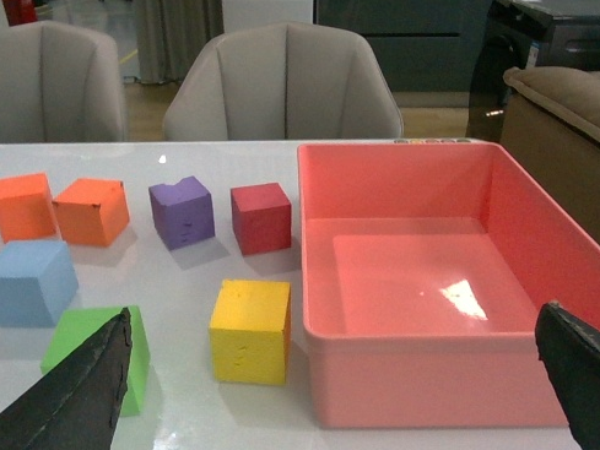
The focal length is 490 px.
Say the depth of the blue block at (28, 281). Measure in inches.
17.0
What distance separates the blue block at (28, 281) from point (100, 412)? Measure in inches.
16.1
Is distance camera to point (293, 79) smaller than 90 inches? True or false?
True.
Figure out the depth difference between point (167, 213) and the closer point (100, 412)
Measure in inches.
18.3
Please report the distance between the lens and point (301, 151). Measure in inches.
23.0
Please tell me the depth of point (504, 277) as seen from the camera. Measure in inches.
21.3
Which one's further back, point (10, 199) or point (0, 123)?
point (0, 123)
